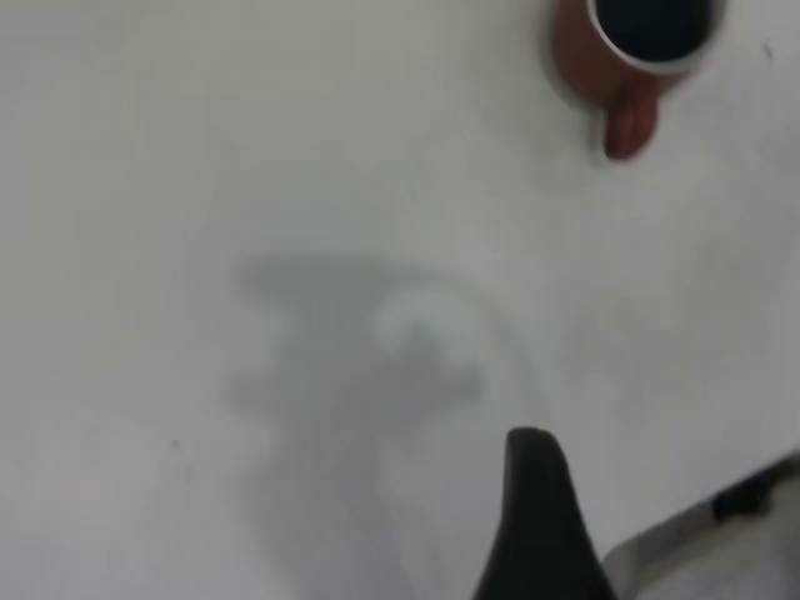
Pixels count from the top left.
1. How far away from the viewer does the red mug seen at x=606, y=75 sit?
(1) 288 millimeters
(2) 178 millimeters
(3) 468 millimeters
3
